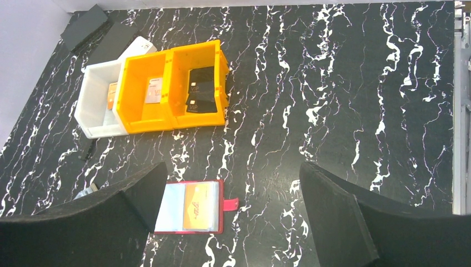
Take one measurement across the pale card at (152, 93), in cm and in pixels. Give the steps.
True size ≈ 6.7 cm
Endpoints: (152, 103), (154, 78)
Size in pixels = √((154 − 152)² + (103 − 78)²) = 25 px
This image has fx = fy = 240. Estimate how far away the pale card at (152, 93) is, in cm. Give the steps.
Depth = focal length × true size / size in pixels = 240 × 6.7 / 25 = 64.3 cm
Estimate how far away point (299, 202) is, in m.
0.444
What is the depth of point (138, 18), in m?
0.742
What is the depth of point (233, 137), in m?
0.522
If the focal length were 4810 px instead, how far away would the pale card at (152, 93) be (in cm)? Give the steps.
Depth = focal length × true size / size in pixels = 4810 × 6.7 / 25 = 1289.1 cm
